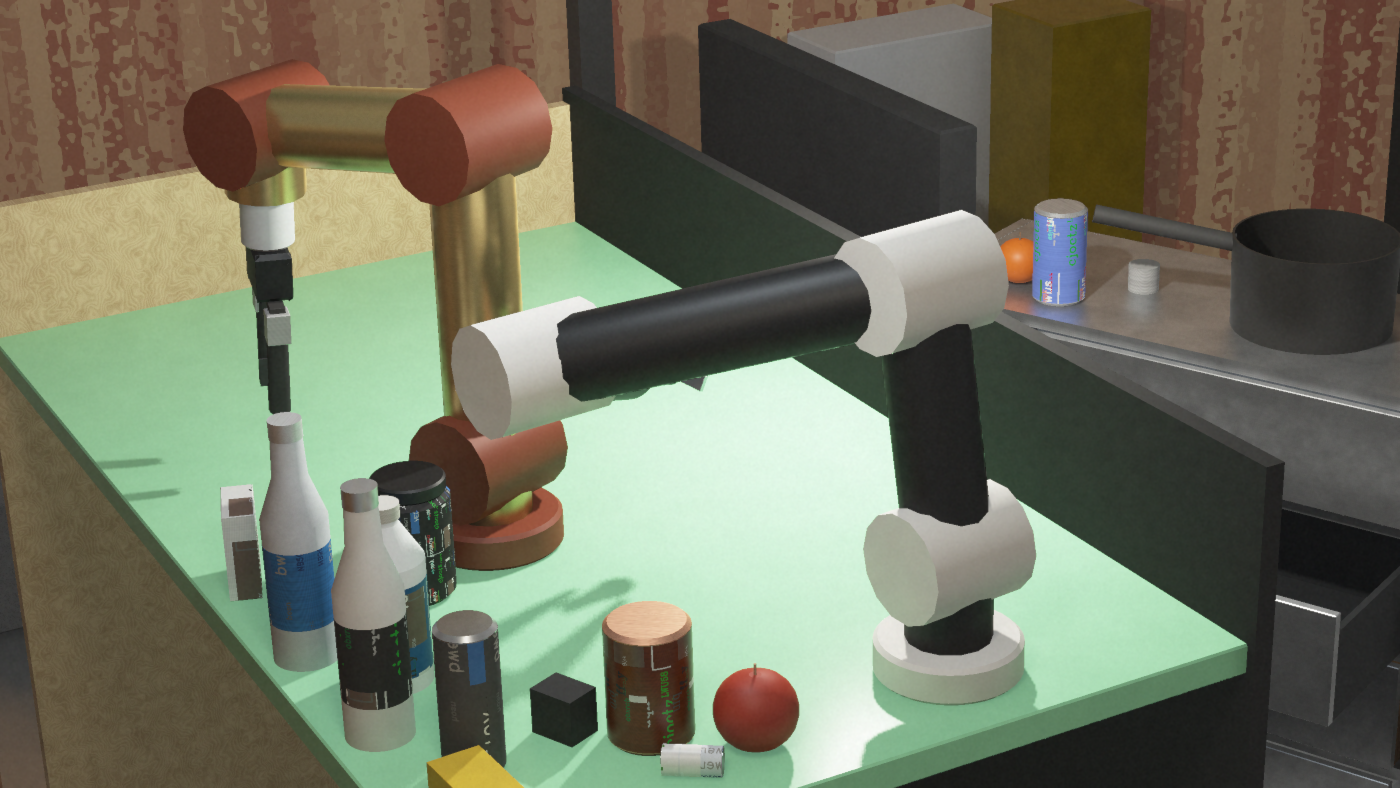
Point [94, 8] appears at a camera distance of five hundred five centimetres.
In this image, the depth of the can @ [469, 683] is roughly two hundred seven centimetres.
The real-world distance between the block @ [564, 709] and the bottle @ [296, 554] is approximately twenty-eight centimetres.
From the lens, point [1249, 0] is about five hundred thirty-nine centimetres away.
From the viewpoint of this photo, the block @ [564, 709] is two hundred fifteen centimetres away.
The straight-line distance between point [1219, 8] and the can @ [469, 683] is three hundred sixty-nine centimetres.
